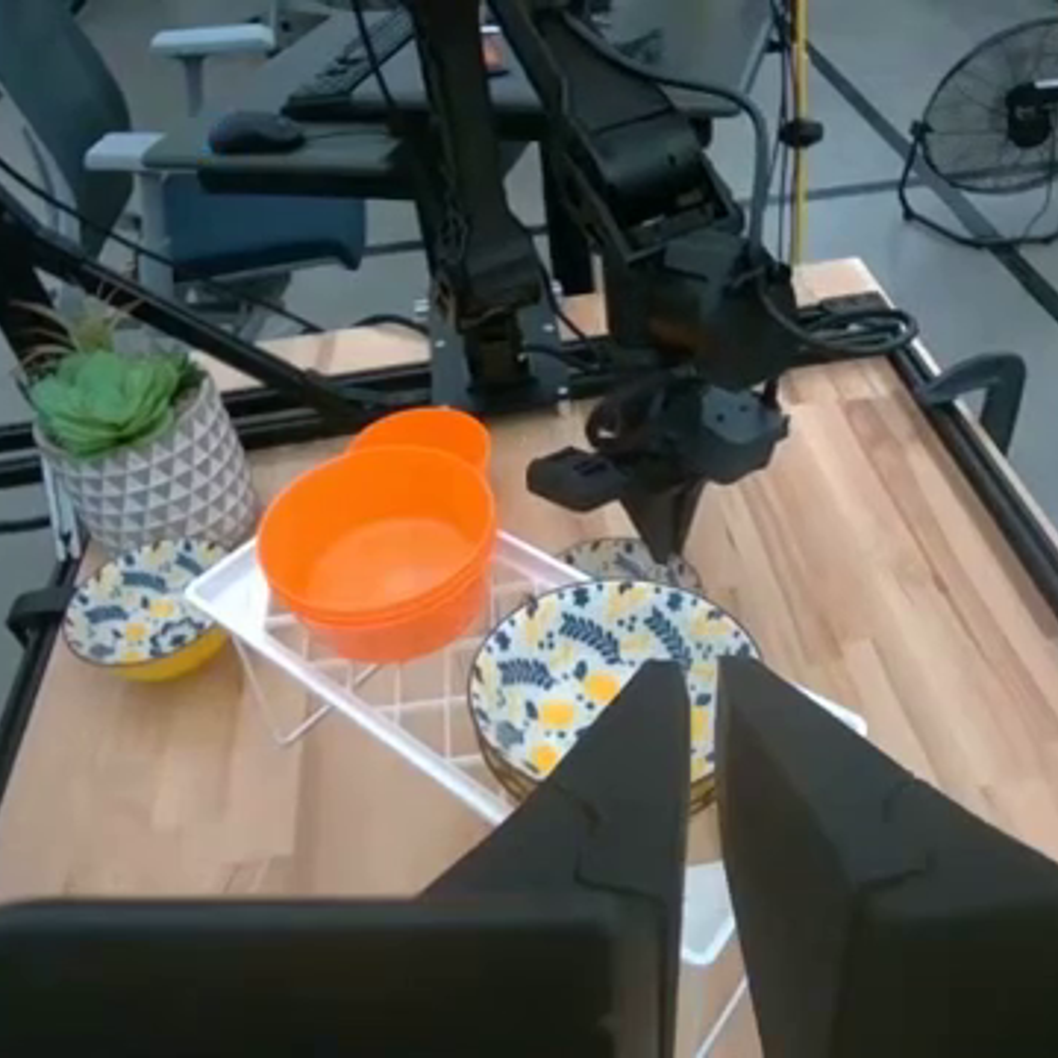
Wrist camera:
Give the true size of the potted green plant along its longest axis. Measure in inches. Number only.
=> 7.1
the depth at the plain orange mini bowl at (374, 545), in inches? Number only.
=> 20.6
